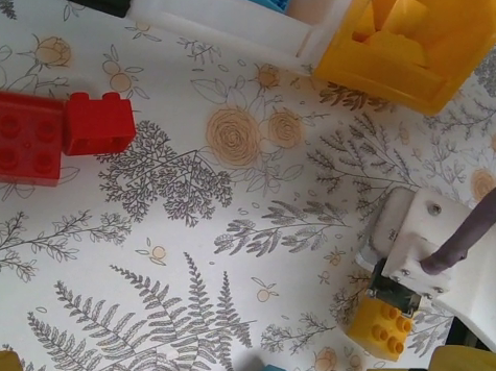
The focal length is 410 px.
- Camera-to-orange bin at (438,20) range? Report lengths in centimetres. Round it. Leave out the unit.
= 31
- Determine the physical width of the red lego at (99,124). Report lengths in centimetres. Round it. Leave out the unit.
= 3
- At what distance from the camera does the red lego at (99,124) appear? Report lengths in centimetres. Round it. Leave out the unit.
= 20
